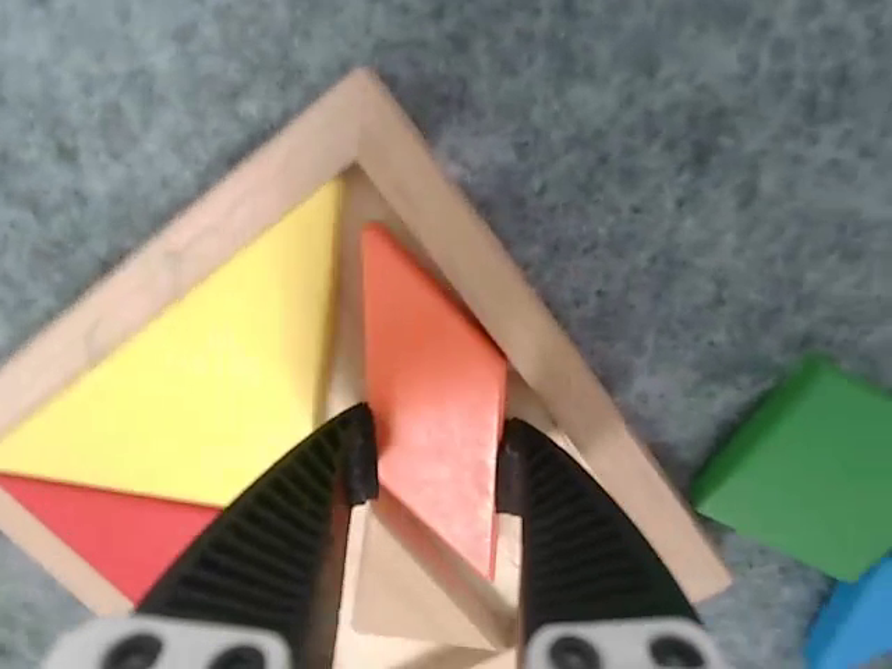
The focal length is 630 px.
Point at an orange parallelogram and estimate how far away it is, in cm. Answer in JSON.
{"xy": [425, 378], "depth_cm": 11.6}
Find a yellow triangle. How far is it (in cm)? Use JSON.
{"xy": [211, 392], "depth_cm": 11.9}
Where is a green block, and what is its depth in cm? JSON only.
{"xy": [809, 475], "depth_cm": 11.7}
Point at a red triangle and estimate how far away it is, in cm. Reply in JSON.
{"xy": [98, 535], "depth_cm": 13.3}
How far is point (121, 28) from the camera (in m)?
0.103
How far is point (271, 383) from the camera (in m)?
0.118
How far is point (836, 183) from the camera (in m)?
0.104
